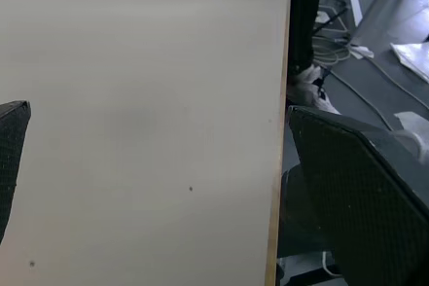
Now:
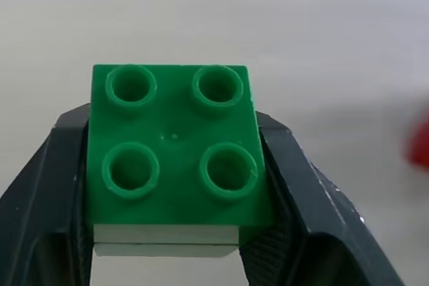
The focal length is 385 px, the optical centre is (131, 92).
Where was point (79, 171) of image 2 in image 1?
on the gripper
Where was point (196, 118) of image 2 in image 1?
moved
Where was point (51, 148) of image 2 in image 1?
on the gripper
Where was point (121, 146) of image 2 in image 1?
moved
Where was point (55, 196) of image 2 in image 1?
on the gripper
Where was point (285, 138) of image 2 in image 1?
on the gripper
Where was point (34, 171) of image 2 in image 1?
on the gripper
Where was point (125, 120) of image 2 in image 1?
moved
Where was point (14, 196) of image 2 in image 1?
on the gripper
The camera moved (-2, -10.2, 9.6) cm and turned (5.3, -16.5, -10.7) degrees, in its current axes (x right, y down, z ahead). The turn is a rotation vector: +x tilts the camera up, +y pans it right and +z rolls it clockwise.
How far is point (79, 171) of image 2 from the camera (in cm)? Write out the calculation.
In image 1: it moves with the camera, so can't triangulate
Depth by eye ≈ 6.9 cm
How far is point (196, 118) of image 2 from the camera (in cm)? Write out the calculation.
In image 1: it moved, so can't triangulate
Depth by eye ≈ 7.4 cm
